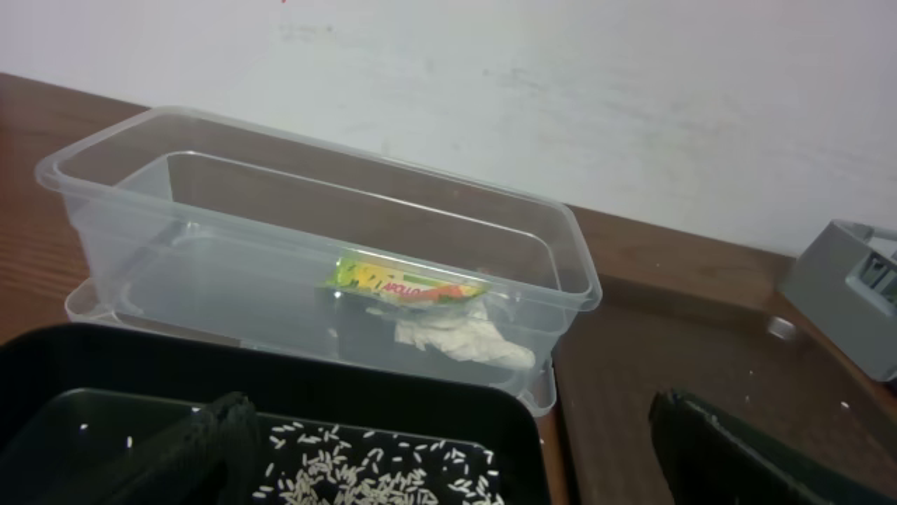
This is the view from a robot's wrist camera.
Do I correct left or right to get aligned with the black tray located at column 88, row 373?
left
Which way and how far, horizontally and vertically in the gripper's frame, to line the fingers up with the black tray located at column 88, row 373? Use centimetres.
left 19.3 centimetres and down 9.1 centimetres
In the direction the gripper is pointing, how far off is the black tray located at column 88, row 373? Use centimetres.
about 11.6 centimetres
